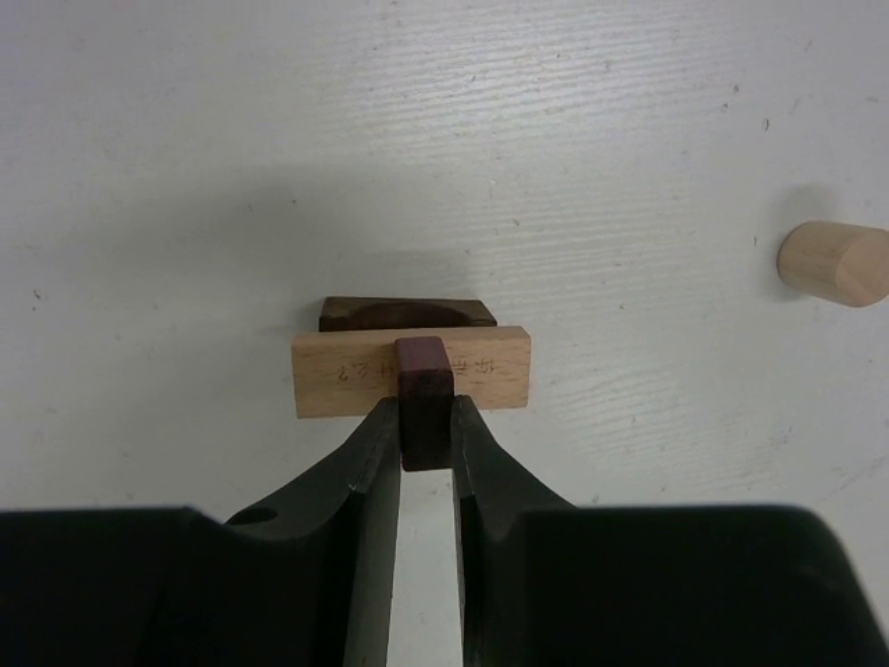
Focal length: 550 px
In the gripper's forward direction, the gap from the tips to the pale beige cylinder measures 7cm.
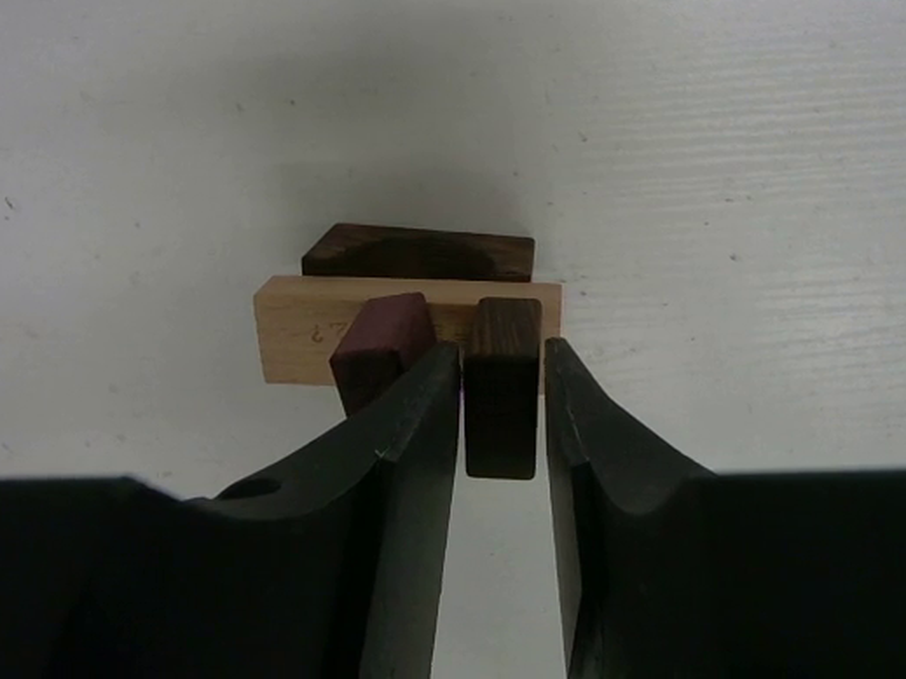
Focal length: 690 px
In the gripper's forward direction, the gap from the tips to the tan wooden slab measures 2cm.
